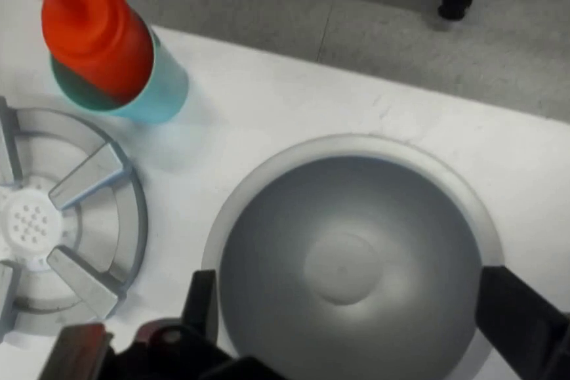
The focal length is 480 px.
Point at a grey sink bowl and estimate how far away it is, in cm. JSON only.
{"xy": [352, 245], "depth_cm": 31.2}
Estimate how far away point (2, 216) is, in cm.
29.7
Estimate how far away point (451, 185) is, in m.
0.267
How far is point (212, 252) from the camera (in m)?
0.287
